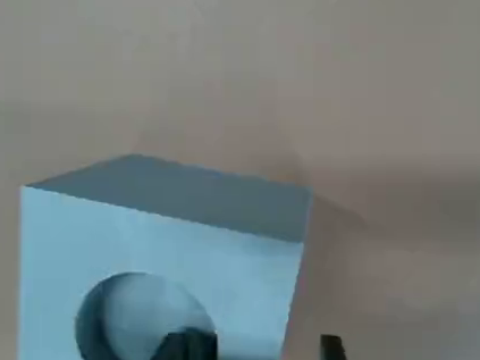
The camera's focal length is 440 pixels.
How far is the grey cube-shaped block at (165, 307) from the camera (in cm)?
14.7
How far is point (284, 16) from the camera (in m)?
0.19
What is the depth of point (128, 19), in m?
0.20
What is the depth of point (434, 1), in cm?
18.3
